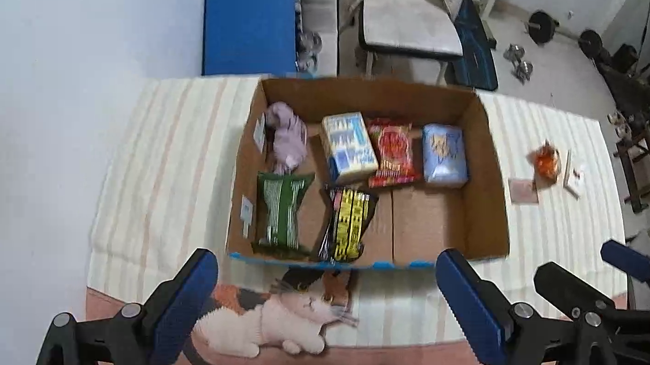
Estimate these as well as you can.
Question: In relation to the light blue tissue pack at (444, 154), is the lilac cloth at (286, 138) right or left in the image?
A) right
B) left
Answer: B)

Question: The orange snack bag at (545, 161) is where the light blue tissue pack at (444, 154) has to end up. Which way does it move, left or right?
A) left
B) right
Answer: B)

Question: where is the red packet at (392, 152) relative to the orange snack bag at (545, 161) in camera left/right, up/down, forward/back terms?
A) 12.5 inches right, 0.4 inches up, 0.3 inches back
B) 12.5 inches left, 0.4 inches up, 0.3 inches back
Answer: B)

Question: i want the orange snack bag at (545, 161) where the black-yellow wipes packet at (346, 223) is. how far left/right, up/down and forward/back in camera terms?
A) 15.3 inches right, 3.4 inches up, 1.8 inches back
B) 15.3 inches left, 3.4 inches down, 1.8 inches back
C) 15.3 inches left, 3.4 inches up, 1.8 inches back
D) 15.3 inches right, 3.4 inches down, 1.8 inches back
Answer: B)

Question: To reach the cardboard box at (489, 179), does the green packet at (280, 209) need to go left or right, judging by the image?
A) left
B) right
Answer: B)

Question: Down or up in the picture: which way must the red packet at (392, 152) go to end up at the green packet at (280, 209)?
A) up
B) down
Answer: B)

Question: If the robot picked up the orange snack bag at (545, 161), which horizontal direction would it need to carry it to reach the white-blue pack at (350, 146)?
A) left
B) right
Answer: A)

